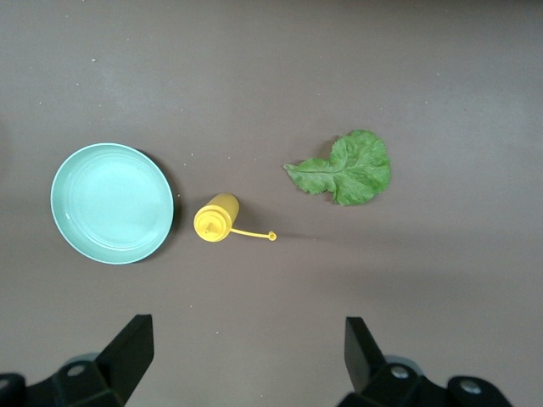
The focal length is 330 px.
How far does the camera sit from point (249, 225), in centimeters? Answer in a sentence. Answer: That's 55.4 cm.
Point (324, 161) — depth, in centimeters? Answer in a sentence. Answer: Its depth is about 52.3 cm.
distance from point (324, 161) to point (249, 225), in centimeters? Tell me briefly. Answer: Best guess: 16.4 cm.
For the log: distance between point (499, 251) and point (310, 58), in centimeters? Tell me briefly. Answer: About 45.4 cm apart.
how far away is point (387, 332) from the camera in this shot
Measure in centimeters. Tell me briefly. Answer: Somewhere near 58.6 cm.
